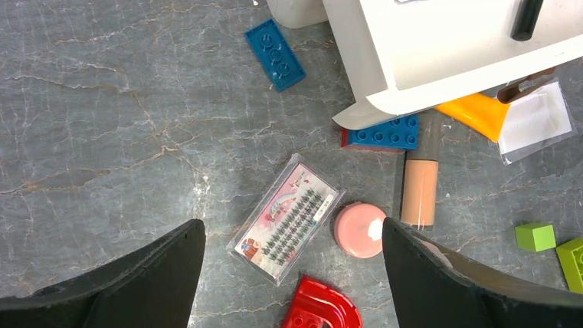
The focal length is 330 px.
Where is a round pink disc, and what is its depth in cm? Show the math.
Position in the image: (359, 218)
Opposite edges: (356, 256), (362, 203)
Apparent size = sqrt((362 - 356)^2 + (256 - 203)^2) = 53 px
Real size: about 5.3 cm
Depth = focal length * real size / apparent size = 330 * 5.3 / 53 = 33.0 cm
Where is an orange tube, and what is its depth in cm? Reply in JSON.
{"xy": [476, 110], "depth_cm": 34.6}
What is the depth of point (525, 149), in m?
0.371
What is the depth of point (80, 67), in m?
0.307
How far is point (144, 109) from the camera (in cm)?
31.5
